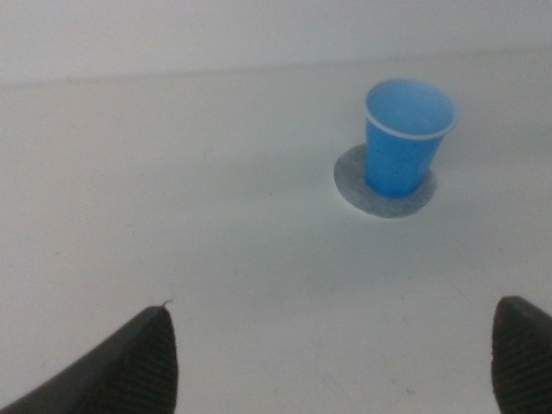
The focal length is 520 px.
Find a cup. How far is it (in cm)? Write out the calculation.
Location: (409, 108)
Edge pixels: (410, 79), (410, 192)
Apparent span = 192 - 79 = 113 px
Actual span ≈ 9.2 cm
Depth = focal length × actual span / apparent span = 520 × 9.2 / 113 = 42.3 cm
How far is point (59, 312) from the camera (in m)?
0.352
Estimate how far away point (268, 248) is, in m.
0.401
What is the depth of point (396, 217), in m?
0.429
